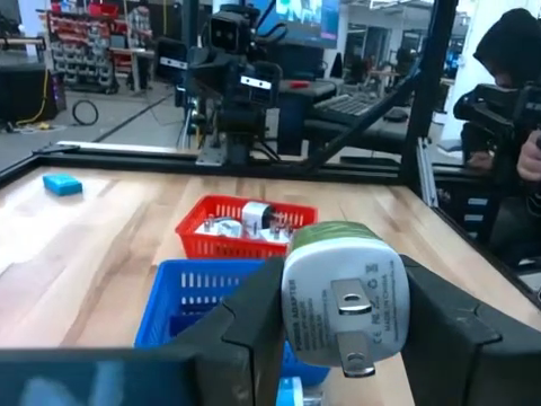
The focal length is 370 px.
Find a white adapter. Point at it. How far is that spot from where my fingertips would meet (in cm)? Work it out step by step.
Where the fingertips would meet: at (340, 270), depth: about 11.0 cm
White adapter: at (344, 287), depth: about 8.1 cm
Ahead = object depth - fingertip depth = 8.1 - 11.0 = -2.9 cm
Right of the fingertips: about -0.2 cm
Down from the fingertips: about -0.1 cm
Distance = sqrt(ahead^2 + right^2 + down^2) = sqrt((-2.9)^2 + (-0.2)^2 + (-0.1)^2) = 2.9 cm
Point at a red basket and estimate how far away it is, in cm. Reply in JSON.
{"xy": [204, 246], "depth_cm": 38.5}
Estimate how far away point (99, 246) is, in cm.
44.7
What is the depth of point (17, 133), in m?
3.221
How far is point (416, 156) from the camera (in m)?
0.761
